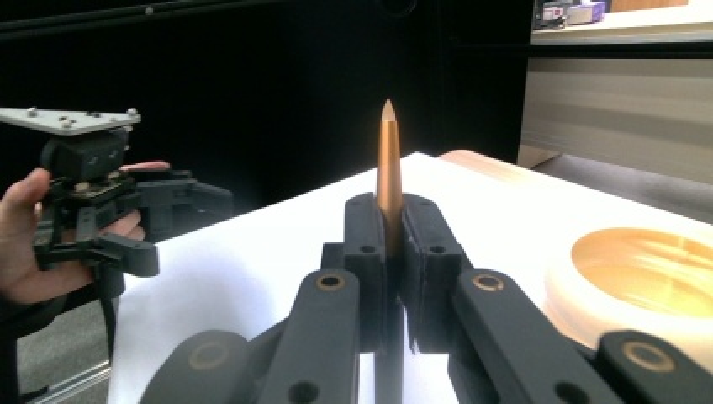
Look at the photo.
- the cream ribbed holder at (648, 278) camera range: 0.23 meters
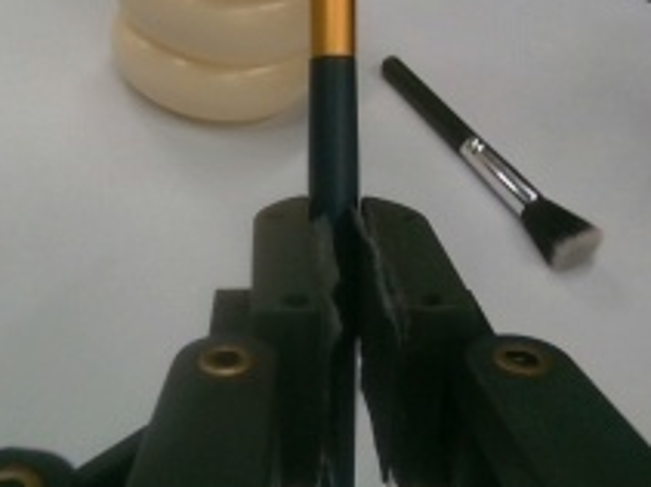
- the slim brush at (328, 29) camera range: 0.09 meters
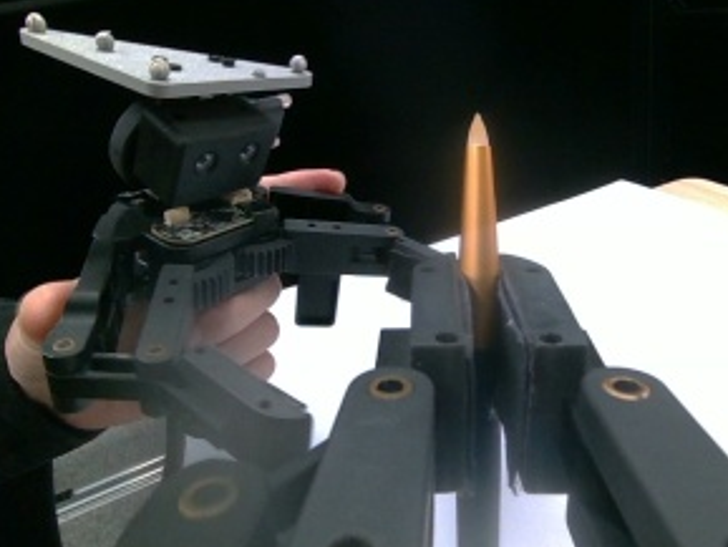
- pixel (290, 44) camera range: 1.10 meters
